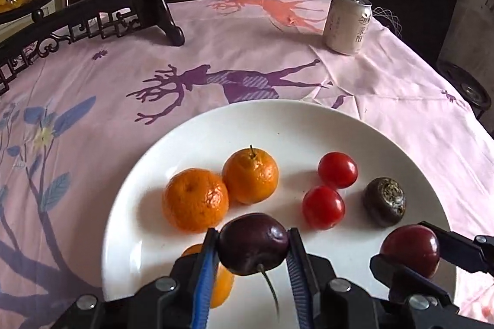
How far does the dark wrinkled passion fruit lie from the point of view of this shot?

From the look of it, the dark wrinkled passion fruit is 18.6 centimetres from the camera.

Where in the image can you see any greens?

I don't see any greens in this image.

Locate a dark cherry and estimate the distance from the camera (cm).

(254, 248), 10.4 centimetres

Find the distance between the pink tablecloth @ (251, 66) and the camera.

From the look of it, the pink tablecloth @ (251, 66) is 32.0 centimetres from the camera.

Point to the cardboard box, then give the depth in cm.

This image doesn't seem to have a cardboard box in it.

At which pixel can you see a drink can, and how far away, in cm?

(348, 23), 32.5 centimetres

